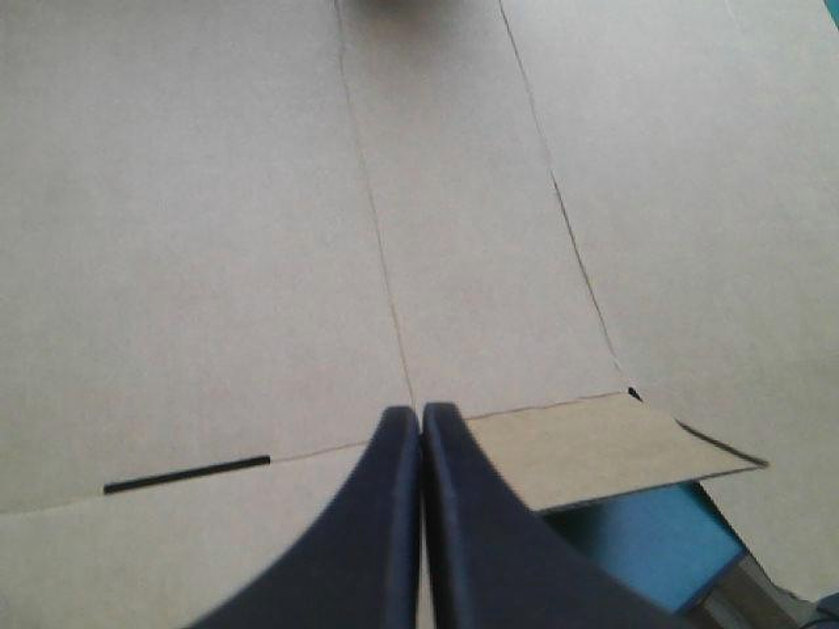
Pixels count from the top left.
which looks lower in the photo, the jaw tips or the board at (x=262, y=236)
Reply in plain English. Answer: The jaw tips are lower in the photo.
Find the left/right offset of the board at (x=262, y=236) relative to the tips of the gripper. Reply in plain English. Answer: To line the gripper up with the board at (x=262, y=236), it needs to move 8 cm left.
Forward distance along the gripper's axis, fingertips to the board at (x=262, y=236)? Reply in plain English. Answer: The forward distance from the fingertips along the approach axis to the board at (x=262, y=236) is 22 cm.
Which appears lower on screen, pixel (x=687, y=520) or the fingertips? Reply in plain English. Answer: Pixel (x=687, y=520) is lower in the image.
